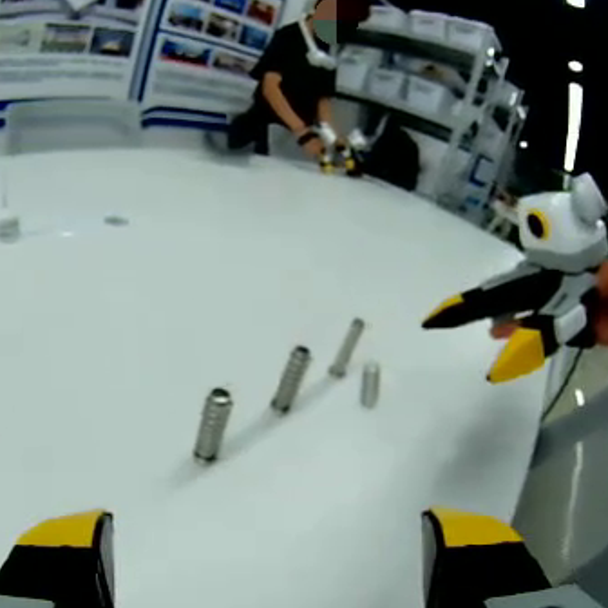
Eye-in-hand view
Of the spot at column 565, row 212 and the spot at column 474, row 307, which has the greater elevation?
spot at column 565, row 212
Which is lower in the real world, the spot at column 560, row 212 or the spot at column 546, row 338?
spot at column 546, row 338
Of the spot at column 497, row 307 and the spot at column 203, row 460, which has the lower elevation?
spot at column 203, row 460
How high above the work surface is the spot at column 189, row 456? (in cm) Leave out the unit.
0.0
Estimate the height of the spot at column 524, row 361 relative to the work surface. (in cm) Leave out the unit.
11.8
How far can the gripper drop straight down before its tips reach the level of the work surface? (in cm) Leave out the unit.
9.5
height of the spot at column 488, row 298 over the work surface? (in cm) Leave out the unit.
11.2
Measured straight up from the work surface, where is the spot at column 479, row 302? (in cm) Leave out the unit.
10.5
